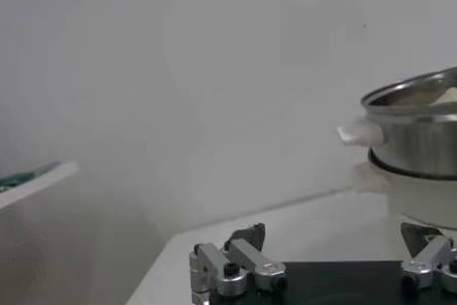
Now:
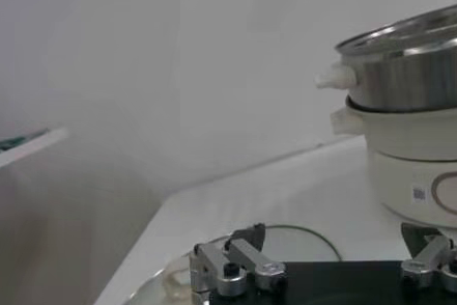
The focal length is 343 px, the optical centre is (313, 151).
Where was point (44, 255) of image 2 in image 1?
[38, 292]
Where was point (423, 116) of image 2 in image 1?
[454, 185]
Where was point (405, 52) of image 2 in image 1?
[436, 118]
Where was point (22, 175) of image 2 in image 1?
[27, 208]
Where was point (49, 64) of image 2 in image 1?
[68, 100]
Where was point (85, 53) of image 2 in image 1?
[105, 90]
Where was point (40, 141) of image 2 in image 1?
[51, 178]
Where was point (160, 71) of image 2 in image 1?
[176, 111]
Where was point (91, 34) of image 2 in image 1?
[113, 73]
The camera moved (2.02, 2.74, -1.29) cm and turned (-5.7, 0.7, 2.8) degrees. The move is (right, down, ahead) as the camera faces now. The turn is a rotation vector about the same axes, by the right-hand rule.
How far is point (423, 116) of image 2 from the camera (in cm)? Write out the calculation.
In image 1: (454, 185)
Lens distortion: small
Without the rotation = (454, 185) rotated by (5.7, -0.7, -2.8) degrees = (449, 144)
Shift in y = 144 - 116 = 28 px
Pixels from centre = 144 - 151 = -7 px
Depth = (focal length * move down - pixels from centre * move ahead) / shift = (343 * 2.74 - (-7) * (-1.29)) / 28 = (939.82 - 9.03) / 28 = 930.79 / 28 = 33.2 cm
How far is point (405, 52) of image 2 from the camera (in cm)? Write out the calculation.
In image 1: (436, 118)
Lens distortion: small
Without the rotation = (436, 118) rotated by (5.7, -0.7, -2.8) degrees = (431, 77)
Shift in x = 431 - 405 = 26 px
Pixels from centre = 431 - 313 = 118 px
Depth = (focal length * move right - pixels from centre * move ahead) / shift = (343 * 2.02 - 118 * (-1.29)) / 26 = (692.86 - (-152.22)) / 26 = 845.08 / 26 = 32.5 cm
